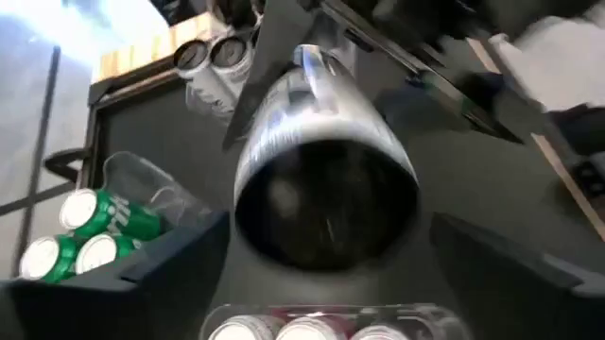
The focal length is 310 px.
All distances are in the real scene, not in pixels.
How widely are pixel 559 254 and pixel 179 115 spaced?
63.7 cm

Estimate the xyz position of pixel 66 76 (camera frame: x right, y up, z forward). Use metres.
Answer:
(-1.833, 0.744, 2.319)

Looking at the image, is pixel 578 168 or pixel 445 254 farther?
pixel 578 168

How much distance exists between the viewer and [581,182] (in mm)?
356

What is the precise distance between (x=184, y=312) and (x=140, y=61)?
75.6 cm

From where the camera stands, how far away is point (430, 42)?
0.452 feet

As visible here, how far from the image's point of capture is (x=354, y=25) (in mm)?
143

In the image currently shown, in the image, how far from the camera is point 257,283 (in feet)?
1.418

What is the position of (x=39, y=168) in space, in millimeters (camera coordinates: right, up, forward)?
(-1715, 28, 1947)

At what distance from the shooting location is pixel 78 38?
2498 mm

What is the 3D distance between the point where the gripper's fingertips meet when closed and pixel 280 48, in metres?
0.081

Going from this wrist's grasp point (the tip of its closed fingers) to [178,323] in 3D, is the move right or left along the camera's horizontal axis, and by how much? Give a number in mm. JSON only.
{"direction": "left", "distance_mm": 40}

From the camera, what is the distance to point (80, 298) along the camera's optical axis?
0.045 meters

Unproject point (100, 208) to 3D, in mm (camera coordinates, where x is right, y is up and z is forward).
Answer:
(-268, -46, 397)

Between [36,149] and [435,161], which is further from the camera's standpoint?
[36,149]

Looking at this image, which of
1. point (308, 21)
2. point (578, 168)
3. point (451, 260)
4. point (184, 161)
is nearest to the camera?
point (451, 260)

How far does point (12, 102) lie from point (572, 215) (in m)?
3.320

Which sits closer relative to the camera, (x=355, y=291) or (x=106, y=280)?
(x=106, y=280)

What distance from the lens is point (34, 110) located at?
2.235 meters

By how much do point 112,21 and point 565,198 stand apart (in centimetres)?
309.5

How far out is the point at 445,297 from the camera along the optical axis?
0.368 m

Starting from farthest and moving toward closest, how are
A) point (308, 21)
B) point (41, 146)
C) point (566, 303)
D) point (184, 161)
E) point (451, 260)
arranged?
point (41, 146) > point (184, 161) > point (308, 21) > point (451, 260) > point (566, 303)

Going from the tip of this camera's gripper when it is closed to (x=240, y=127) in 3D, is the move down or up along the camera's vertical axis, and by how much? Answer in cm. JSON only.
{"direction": "up", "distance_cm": 4.3}

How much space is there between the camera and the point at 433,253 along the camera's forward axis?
1.284 feet

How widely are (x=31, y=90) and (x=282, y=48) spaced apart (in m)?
3.133

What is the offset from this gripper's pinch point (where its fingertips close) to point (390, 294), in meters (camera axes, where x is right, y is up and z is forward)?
(0.097, -0.134, 0.274)

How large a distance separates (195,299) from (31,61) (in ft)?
11.389
